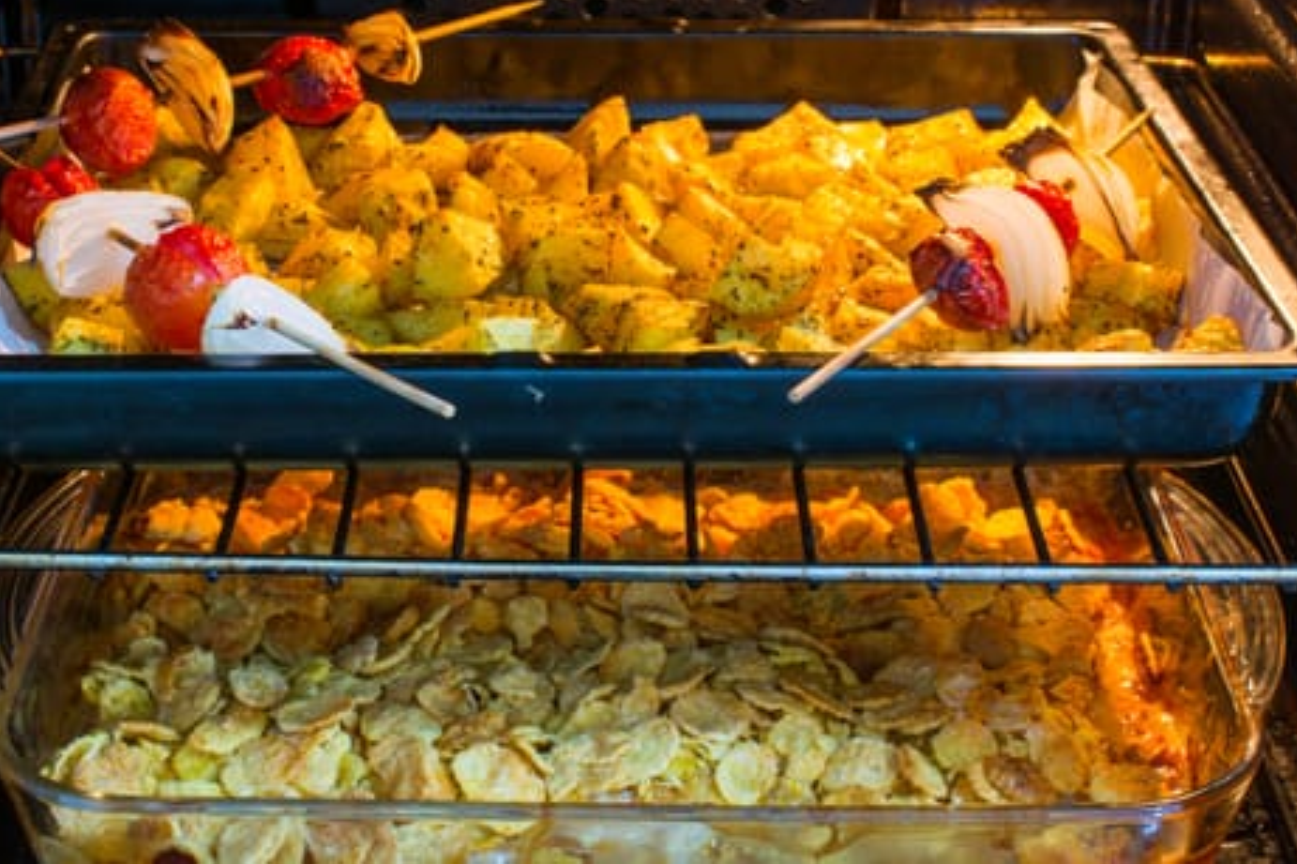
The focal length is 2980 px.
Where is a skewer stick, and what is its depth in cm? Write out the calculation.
Location: (330, 353)
Endpoints: (108, 234), (454, 415)
Size in pixels = sqrt((454 - 108)^2 + (415 - 234)^2) = 390 px
Actual size ≈ 9.8 cm
Depth = focal length * actual size / size in pixels = 2980 * 9.8 / 390 = 74.9 cm
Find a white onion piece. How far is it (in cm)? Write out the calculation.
Location: (94, 240)
Endpoints: (40, 265), (178, 198)
Size in pixels = sqrt((178 - 40)^2 + (265 - 198)^2) = 153 px
Actual size ≈ 4.4 cm
Depth = focal length * actual size / size in pixels = 2980 * 4.4 / 153 = 85.7 cm
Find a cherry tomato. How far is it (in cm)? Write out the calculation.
Location: (178, 282)
Endpoints: (144, 336), (215, 229)
Size in pixels = sqrt((215 - 144)^2 + (336 - 229)^2) = 128 px
Actual size ≈ 3.5 cm
Depth = focal length * actual size / size in pixels = 2980 * 3.5 / 128 = 81.5 cm
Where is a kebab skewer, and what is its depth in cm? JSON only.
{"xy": [212, 91], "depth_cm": 90.4}
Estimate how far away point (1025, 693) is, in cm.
82.6
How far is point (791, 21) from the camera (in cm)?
95.4
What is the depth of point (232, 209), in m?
0.904
